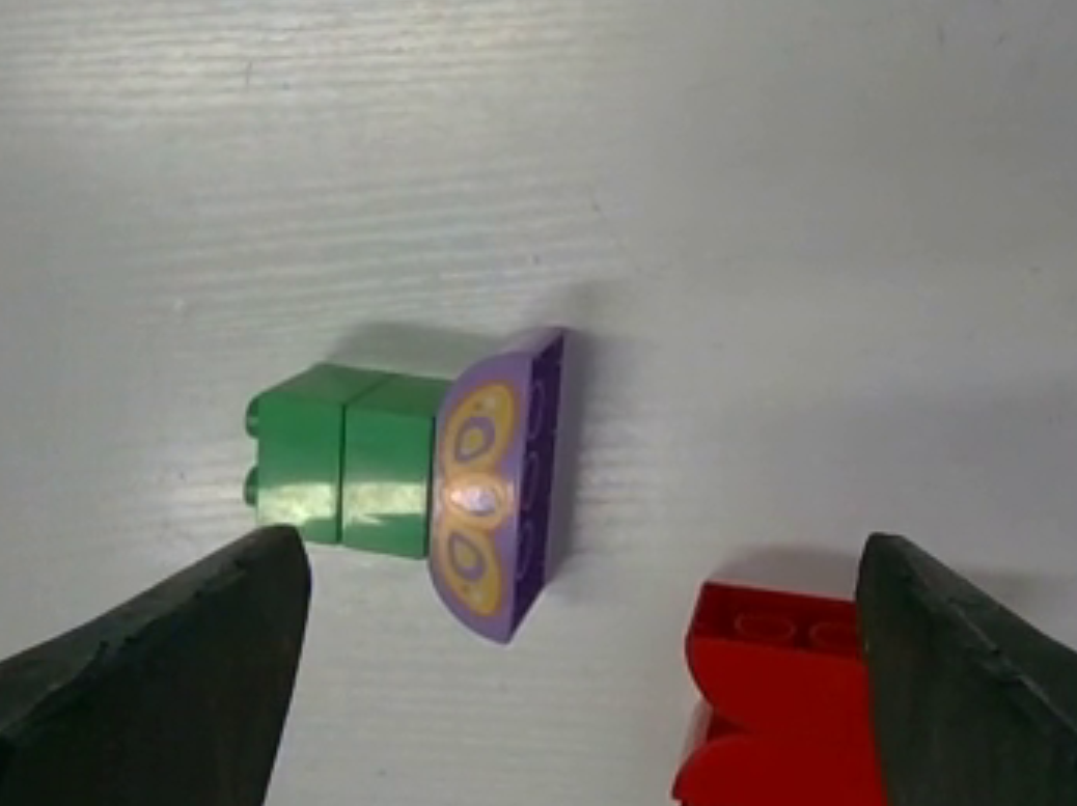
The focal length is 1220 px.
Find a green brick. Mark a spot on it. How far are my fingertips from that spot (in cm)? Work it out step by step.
Where the fingertips would meet: pixel (574, 562), depth: about 14.9 cm
Green brick: pixel (390, 418), depth: about 25.1 cm
Ahead = object depth - fingertip depth = 25.1 - 14.9 = 10.2 cm
Right of the fingertips: about -4.2 cm
Down from the fingertips: about -1.7 cm
Straight-line distance = sqrt(ahead^2 + right^2 + down^2) = sqrt(10.2^2 + (-4.2)^2 + (-1.7)^2) = 11.2 cm
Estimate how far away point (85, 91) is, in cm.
28.0
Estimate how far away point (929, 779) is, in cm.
11.3
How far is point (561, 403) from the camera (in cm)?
27.7
